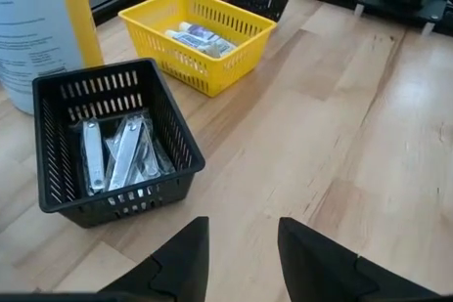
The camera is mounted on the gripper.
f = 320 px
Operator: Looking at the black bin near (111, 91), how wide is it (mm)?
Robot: 111
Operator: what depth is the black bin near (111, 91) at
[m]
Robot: 0.314
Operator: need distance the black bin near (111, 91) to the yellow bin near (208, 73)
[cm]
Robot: 10.1
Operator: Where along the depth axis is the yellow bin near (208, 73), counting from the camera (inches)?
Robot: 13.0
